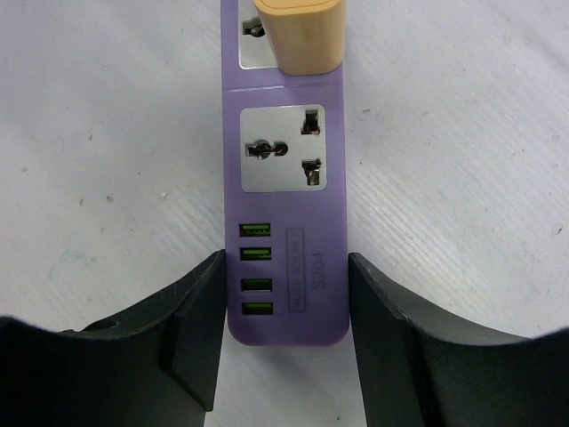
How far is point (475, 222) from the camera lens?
0.520ft

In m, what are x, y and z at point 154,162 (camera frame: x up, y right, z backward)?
(0.028, -0.069, -0.174)

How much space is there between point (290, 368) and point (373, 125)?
0.399 feet

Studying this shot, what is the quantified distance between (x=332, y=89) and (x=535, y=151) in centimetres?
9.8

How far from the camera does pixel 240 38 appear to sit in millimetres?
139

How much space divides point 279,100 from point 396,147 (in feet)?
0.199

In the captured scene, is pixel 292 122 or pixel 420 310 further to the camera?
pixel 292 122

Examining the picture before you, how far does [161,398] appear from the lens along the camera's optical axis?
73mm

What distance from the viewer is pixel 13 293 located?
18.1 cm

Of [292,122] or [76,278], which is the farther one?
[76,278]

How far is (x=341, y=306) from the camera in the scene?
0.135 meters

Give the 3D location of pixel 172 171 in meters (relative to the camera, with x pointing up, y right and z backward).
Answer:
(0.024, -0.059, -0.173)

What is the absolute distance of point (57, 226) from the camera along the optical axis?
0.179m

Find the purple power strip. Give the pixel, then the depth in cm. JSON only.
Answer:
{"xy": [283, 214], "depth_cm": 13.7}

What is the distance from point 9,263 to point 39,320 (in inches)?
1.34

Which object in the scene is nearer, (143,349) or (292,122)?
(143,349)

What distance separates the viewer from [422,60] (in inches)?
6.34

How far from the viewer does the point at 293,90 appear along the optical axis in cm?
13.6
